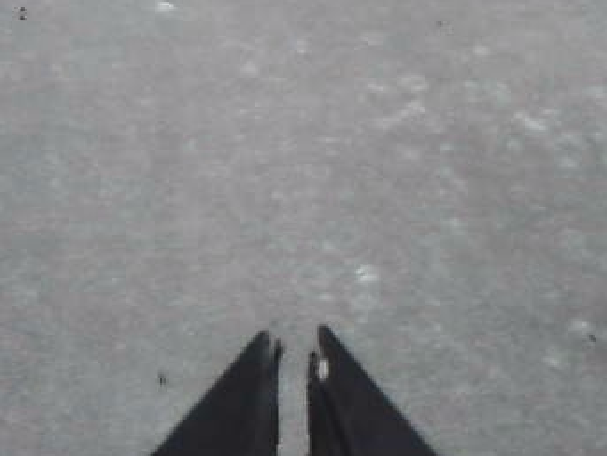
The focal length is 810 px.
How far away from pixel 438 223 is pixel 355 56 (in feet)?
0.461

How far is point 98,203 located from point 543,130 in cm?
21.6

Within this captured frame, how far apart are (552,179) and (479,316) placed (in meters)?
0.100

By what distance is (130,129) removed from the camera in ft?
1.186

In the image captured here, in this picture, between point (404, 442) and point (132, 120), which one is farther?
point (132, 120)

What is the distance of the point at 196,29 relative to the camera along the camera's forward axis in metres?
0.442

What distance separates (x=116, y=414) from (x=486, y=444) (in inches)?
4.40

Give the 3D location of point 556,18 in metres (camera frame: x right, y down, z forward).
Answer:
(0.157, -0.130, 0.496)

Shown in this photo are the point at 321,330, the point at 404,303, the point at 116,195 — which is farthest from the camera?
the point at 116,195

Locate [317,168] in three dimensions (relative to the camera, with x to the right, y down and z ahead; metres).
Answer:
(0.006, -0.026, 0.353)

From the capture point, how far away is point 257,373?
0.368ft

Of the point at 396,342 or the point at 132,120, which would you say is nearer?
the point at 396,342

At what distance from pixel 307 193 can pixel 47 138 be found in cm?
11.7

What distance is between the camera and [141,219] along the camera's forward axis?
31.5cm

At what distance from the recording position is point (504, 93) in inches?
16.46

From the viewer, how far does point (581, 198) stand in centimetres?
35.4

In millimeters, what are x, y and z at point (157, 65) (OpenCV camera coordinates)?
(-75, -83, 408)

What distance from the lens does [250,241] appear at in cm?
31.2

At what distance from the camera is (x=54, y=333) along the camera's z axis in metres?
0.268

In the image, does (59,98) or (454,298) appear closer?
(454,298)

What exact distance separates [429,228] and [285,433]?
0.116 metres

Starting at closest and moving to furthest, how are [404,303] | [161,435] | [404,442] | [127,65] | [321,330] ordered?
[404,442]
[161,435]
[321,330]
[404,303]
[127,65]

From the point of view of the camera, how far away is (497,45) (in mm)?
460
